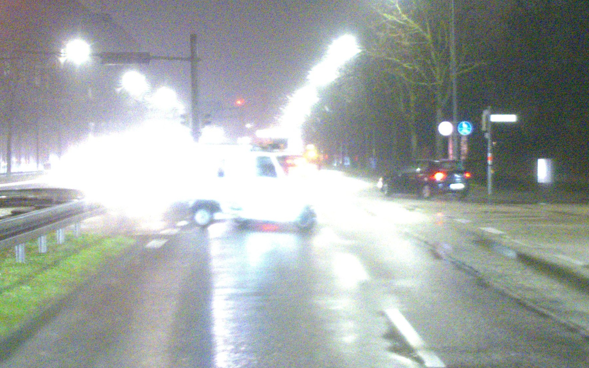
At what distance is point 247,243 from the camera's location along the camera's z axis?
23.5 m

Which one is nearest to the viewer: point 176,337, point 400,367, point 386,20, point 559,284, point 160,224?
point 400,367

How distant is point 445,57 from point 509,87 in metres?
12.4

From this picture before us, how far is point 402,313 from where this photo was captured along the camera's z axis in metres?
11.4

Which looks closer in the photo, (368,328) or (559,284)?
(368,328)

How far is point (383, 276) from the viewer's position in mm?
14888

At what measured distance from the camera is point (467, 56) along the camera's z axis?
187ft

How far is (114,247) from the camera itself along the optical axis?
16.6 meters

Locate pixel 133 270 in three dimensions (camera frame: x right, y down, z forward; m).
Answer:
(-2.10, 1.11, 14.92)

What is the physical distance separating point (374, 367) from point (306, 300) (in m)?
3.89

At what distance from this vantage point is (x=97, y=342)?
9545mm

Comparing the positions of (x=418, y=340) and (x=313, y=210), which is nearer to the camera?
(x=418, y=340)

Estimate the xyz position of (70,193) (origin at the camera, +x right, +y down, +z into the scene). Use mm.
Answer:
(-3728, 151, 19060)

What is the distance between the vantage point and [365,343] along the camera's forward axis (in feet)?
31.5

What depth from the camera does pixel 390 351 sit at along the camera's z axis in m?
9.16

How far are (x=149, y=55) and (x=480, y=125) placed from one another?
1616 cm

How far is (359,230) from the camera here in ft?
74.6

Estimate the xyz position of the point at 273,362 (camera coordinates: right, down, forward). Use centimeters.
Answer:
(-16, 134, 866)

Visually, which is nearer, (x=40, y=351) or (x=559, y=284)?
(x=40, y=351)

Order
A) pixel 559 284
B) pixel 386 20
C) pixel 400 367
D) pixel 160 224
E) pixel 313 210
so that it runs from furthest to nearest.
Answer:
pixel 386 20 > pixel 160 224 > pixel 313 210 > pixel 559 284 > pixel 400 367

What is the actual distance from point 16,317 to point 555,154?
57013 millimetres

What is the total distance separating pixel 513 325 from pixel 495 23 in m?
47.1

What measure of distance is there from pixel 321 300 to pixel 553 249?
7.12 metres
